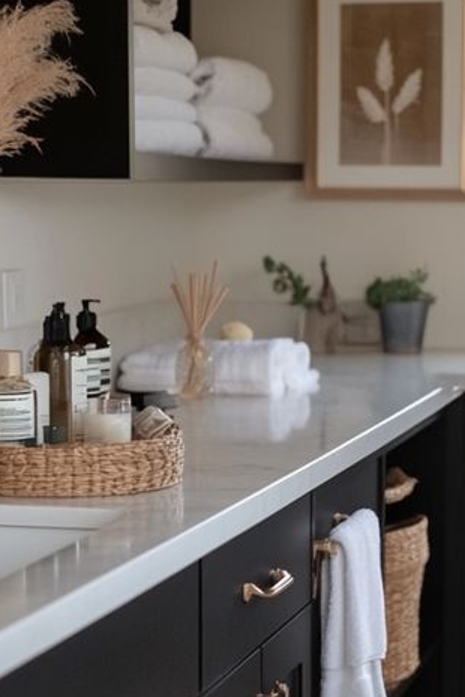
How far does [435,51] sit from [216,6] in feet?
1.85

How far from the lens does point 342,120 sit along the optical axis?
4586 mm

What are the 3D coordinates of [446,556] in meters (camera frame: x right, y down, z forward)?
(0.45, 0.44, 4.03)

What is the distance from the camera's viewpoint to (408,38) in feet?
14.9

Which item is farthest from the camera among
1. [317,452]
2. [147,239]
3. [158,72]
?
[147,239]

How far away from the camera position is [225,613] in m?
2.53

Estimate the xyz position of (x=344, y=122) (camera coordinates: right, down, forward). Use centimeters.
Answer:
(27, -54, 459)

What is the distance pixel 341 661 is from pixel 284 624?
252 mm

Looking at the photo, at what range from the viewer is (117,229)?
411 cm

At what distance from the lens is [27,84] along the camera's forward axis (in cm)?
273

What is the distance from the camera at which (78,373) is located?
9.72 feet

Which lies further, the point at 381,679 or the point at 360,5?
the point at 360,5

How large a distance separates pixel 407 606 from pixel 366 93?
1394 millimetres

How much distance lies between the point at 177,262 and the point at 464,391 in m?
0.88

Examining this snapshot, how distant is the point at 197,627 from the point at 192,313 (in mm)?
1484

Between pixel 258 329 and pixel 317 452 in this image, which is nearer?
pixel 317 452

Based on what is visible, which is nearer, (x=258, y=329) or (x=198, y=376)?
(x=198, y=376)

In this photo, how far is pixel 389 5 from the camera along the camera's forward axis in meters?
4.53

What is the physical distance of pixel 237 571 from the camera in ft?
8.45

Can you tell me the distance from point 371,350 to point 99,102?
4.88 ft

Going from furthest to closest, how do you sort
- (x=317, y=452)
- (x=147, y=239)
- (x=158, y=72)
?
(x=147, y=239)
(x=158, y=72)
(x=317, y=452)

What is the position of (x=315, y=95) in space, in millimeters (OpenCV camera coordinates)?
(201, -610, 4581)

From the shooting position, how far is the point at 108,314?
3994mm
